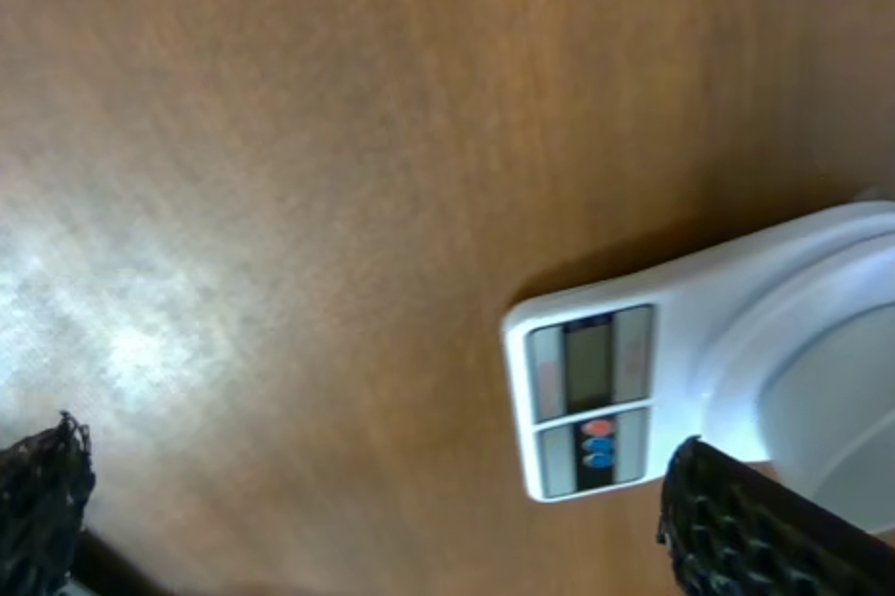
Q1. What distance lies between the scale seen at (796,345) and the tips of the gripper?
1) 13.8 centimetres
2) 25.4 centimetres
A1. 2)

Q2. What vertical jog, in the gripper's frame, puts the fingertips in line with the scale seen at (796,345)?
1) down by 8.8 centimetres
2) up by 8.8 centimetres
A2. 1)

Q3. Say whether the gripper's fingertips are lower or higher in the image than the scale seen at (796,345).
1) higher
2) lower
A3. 2)

